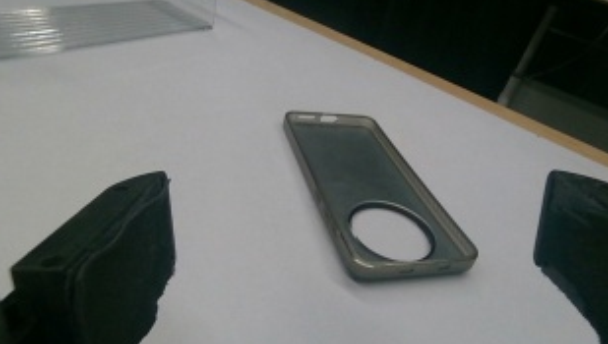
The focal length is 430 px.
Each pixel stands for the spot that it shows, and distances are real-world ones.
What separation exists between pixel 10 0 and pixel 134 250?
0.337 meters

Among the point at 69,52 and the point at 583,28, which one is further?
the point at 583,28

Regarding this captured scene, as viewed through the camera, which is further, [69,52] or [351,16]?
[351,16]

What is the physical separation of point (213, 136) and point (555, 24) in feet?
5.299

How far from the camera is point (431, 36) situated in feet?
6.053

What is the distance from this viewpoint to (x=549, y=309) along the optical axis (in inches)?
9.09

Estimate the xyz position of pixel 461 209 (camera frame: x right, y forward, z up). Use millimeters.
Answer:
(108, 291, -26)

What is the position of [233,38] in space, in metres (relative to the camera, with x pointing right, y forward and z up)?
(-0.076, 0.463, 0.145)

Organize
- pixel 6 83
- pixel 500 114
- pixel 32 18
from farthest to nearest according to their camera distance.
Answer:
pixel 500 114 > pixel 32 18 > pixel 6 83

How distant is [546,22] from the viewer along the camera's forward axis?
4.772ft

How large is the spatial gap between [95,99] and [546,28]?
1.600 m

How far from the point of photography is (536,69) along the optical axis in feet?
5.291

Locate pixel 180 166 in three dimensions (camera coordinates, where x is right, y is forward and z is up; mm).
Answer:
(-77, 268, 4)

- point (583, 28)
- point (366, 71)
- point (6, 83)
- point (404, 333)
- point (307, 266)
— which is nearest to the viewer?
point (404, 333)

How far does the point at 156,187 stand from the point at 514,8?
78.18 inches

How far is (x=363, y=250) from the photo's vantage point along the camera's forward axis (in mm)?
237

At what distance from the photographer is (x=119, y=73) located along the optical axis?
34.6cm

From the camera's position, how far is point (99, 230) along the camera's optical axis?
0.068 metres

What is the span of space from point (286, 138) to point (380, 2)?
4.503 ft

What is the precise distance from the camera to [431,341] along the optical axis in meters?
0.200

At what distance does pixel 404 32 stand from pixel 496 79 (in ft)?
1.625

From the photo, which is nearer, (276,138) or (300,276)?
(300,276)

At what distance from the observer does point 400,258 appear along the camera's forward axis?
0.242 m
